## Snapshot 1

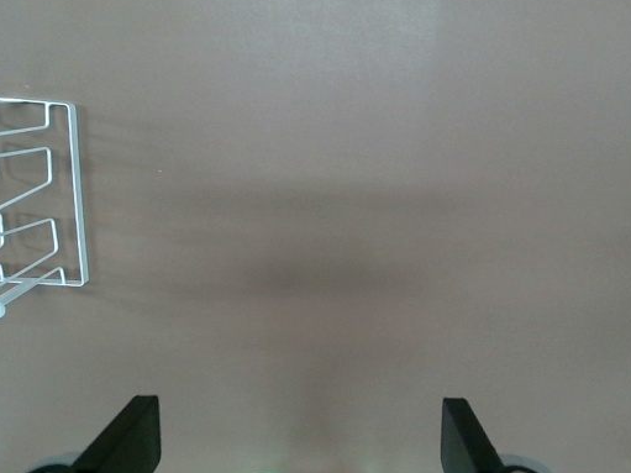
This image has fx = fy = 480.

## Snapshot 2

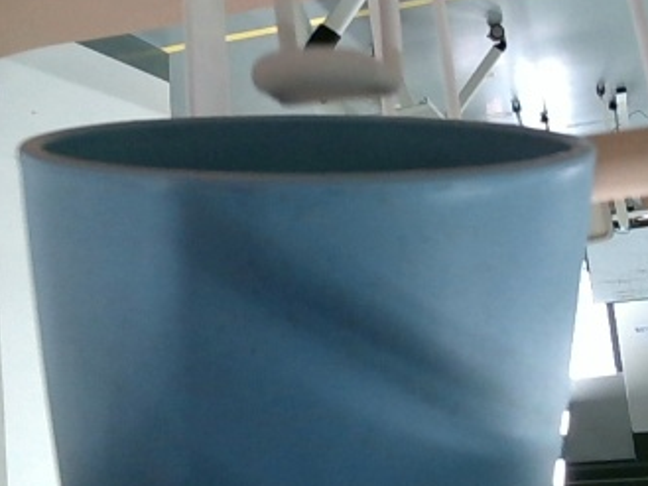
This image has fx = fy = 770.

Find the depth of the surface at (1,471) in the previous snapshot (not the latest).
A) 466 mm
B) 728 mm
B) 728 mm
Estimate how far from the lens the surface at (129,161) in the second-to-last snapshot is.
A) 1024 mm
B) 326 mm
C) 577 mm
C) 577 mm
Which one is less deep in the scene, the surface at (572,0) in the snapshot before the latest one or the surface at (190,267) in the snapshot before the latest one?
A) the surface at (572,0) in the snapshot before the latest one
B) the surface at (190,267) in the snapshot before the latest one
A) the surface at (572,0) in the snapshot before the latest one
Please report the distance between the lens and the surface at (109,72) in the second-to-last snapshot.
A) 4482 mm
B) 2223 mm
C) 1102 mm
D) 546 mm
D) 546 mm
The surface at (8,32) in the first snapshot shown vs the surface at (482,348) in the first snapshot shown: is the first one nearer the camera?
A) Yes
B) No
A) Yes
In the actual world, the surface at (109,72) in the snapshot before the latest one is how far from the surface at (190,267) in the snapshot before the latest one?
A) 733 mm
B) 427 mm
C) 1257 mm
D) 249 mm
D) 249 mm
